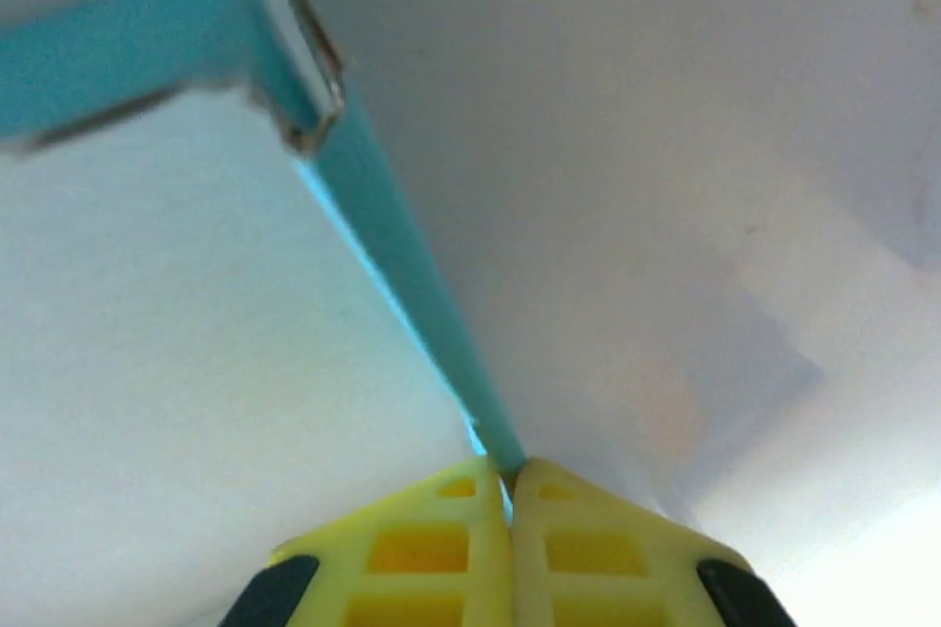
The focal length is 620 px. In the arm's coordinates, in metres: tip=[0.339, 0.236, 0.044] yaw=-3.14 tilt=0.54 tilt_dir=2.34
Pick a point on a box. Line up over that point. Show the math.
Box: at (400, 268)
Where the gripper would land: (456, 369)
Gap right in the picture ~ -0.006 m
Gap up in the picture ~ 0.028 m
Picture right, in the arm's axes = (cos(yaw), sin(yaw)) = (cos(-3.14), sin(-3.14)) = (-1.000, -0.002)
Picture up, in the arm's axes = (-sin(yaw), cos(yaw)) = (0.002, -1.000)
Move = gap right * picture right + gap up * picture up = -0.006 * (-1.000, -0.002) + 0.028 * (0.002, -1.000) = (0.006, -0.028) m
Goal = tip + move = (0.339, 0.236) + (0.006, -0.028) = (0.345, 0.208) m
Length of the move = sqrt(0.006**2 + (-0.028)**2) = 0.029 m
Lined up already (within 0.02 m)? 0.029 >= 0.02, so no
